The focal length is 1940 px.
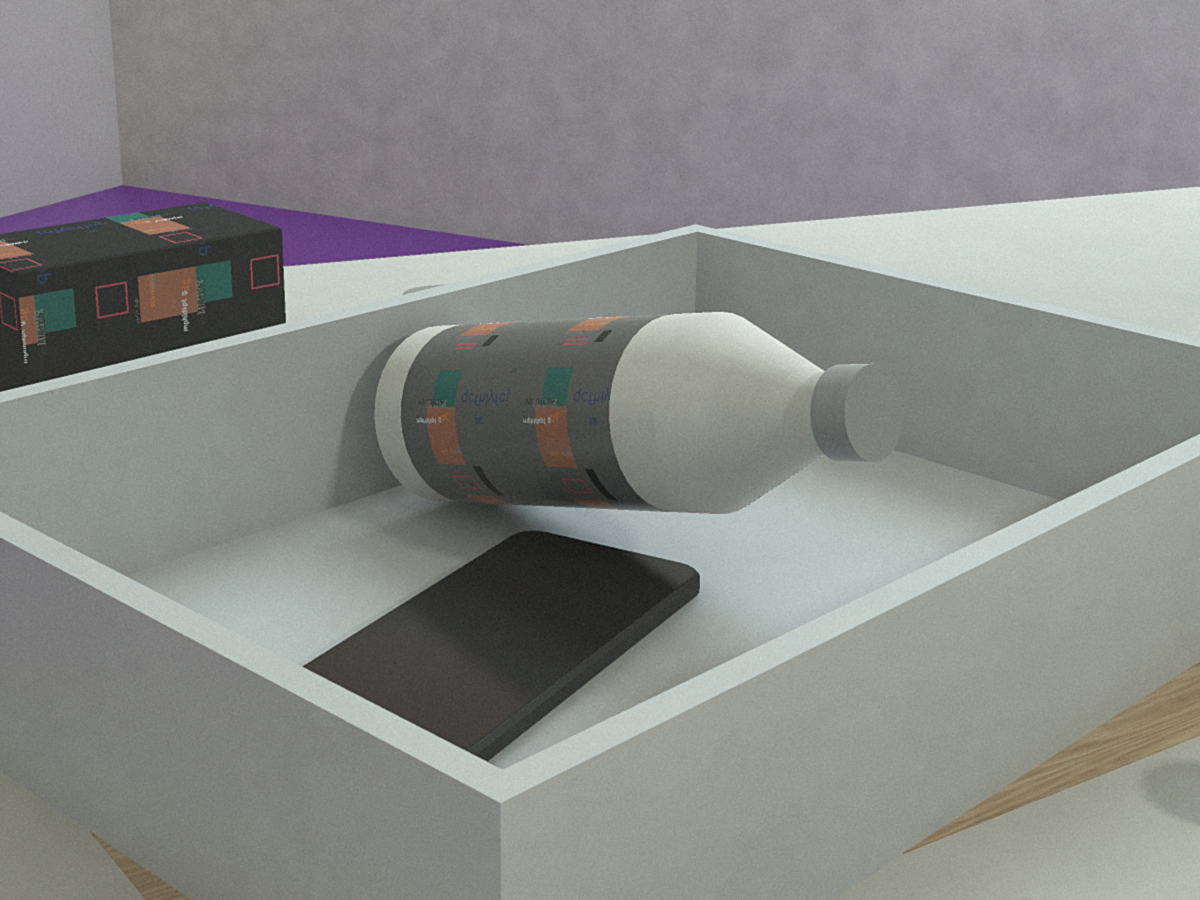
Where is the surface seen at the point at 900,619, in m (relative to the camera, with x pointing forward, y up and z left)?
(0.478, -0.042, -0.074)

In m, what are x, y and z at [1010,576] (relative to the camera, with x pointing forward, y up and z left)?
(0.514, -0.034, -0.109)

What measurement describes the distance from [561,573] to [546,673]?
75mm

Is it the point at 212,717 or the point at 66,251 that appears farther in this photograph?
the point at 66,251

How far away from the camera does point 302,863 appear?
0.44 metres

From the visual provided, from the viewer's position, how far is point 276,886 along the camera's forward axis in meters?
0.45

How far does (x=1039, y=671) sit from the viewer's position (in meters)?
0.54

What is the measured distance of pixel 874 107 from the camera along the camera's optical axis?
3687 mm

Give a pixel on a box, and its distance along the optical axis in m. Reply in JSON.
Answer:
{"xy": [133, 288], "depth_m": 0.803}

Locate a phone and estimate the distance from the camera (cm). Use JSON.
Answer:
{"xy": [508, 636], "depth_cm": 60.4}

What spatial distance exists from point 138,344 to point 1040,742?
431 mm

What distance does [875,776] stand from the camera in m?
0.49

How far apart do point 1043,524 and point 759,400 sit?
107 millimetres

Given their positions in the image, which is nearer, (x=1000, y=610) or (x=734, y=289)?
(x=1000, y=610)

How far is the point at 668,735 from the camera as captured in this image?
1.378ft

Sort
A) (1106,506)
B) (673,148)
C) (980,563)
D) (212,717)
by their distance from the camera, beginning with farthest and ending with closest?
1. (673,148)
2. (1106,506)
3. (980,563)
4. (212,717)

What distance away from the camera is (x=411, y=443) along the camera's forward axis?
0.69m

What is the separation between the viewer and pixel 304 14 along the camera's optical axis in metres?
4.25

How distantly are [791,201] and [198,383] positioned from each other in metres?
3.24
